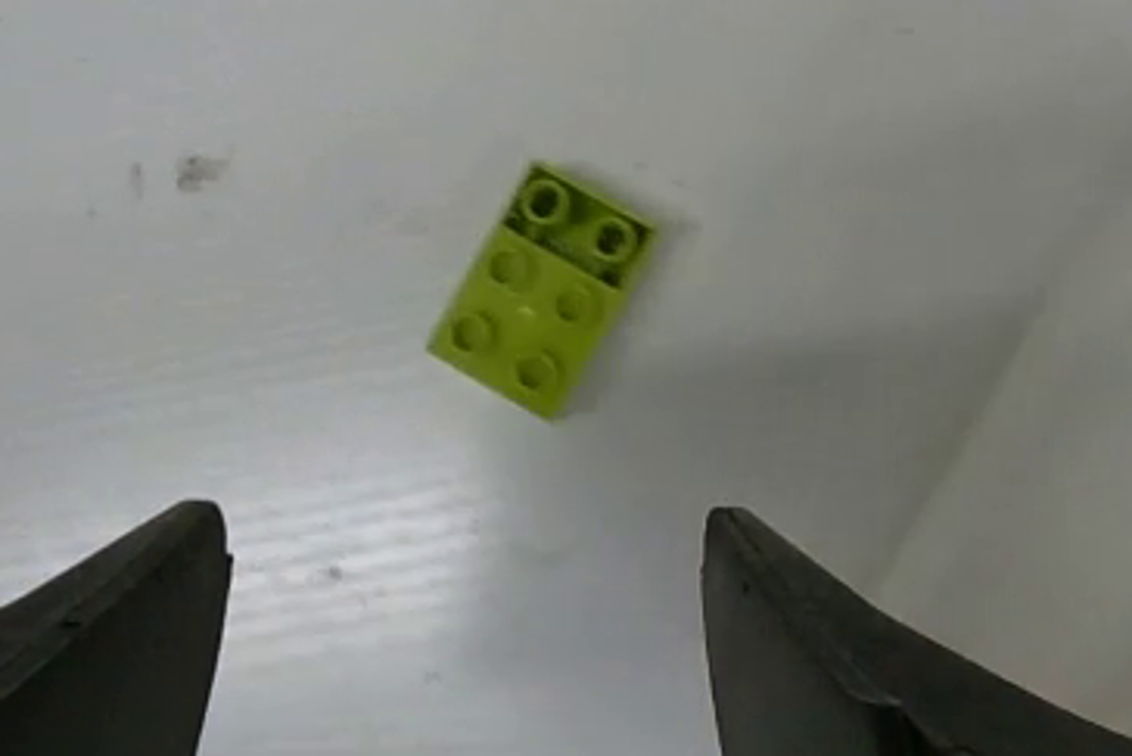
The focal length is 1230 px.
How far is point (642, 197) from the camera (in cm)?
27.4
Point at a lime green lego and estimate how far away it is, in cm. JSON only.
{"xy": [552, 278], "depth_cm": 25.8}
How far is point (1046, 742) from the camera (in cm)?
7.8
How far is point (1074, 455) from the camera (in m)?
0.260
